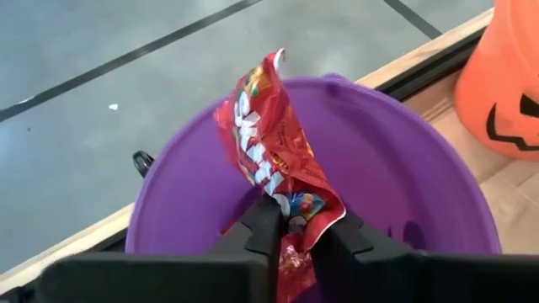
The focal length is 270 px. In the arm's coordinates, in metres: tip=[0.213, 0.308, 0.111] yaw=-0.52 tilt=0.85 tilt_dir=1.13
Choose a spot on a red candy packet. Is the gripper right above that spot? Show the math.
Red candy packet: at (268, 143)
Spot straight below the gripper: (296, 201)
Offset right in the image ≈ -0.008 m
Offset up in the image ≈ 0.010 m
Image right, in the arm's axes = (cos(yaw), sin(yaw)) = (cos(-0.52), sin(-0.52)) = (0.868, -0.497)
Image up, in the arm's axes = (-sin(yaw), cos(yaw)) = (0.497, 0.868)
Move = offset right * image right + offset up * image up = -0.008 * (0.868, -0.497) + 0.010 * (0.497, 0.868) = (-0.002, 0.013) m
Target = tip + move = (0.213, 0.308) + (-0.002, 0.013) = (0.211, 0.321) m
Length of the move = sqrt((-0.002)^2 + 0.013^2) = 0.013 m
Lined up (within 0.02 m)? 0.013 < 0.02, so yes
